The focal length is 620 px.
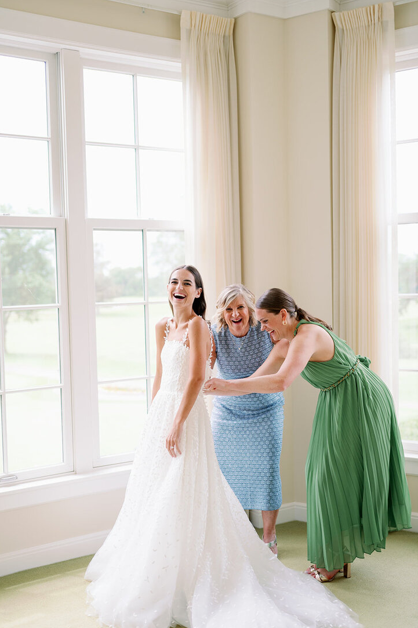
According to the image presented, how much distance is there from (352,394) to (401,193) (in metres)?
1.49

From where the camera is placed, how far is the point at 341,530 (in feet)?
9.66

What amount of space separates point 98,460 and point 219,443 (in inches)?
29.5

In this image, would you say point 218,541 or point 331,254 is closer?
point 218,541

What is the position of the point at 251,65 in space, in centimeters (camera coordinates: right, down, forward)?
(26, -151, 380)

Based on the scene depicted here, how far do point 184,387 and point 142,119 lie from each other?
1746mm

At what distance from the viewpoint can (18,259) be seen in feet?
11.1

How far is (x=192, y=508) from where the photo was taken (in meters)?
2.72

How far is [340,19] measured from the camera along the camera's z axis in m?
3.77

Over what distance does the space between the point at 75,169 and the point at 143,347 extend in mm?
1110

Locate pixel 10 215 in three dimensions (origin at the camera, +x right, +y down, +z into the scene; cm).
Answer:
(-106, -53, 335)

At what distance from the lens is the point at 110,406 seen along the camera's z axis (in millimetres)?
3666

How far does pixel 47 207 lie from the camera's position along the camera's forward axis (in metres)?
3.50

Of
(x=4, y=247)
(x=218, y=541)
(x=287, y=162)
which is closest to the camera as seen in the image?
(x=218, y=541)

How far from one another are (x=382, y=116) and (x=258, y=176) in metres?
0.80

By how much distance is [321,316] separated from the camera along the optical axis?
389cm

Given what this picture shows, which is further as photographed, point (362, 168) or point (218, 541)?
point (362, 168)

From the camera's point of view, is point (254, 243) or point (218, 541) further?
point (254, 243)

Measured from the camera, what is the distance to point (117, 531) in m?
2.97

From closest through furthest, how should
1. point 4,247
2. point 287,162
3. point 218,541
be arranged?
point 218,541 < point 4,247 < point 287,162

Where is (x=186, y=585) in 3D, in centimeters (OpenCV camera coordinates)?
(-9, 116, 264)

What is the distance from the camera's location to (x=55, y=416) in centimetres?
350

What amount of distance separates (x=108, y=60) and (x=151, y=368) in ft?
5.96
